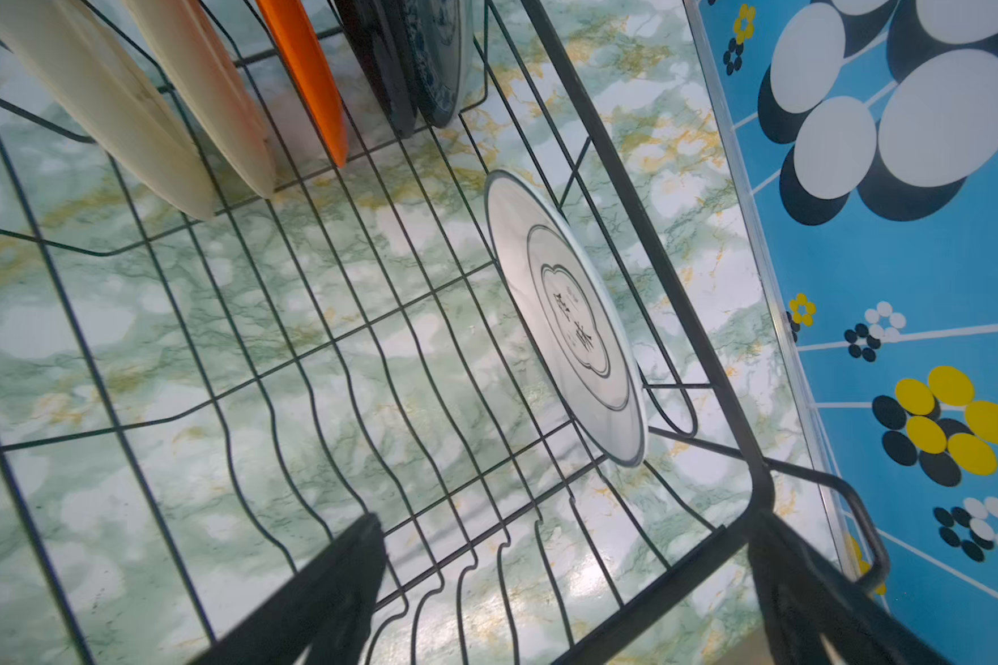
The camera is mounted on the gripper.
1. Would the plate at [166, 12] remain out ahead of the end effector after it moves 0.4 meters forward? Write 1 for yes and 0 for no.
0
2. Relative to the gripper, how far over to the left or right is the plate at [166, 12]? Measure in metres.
0.181 meters to the left
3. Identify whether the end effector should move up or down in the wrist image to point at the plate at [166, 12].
up
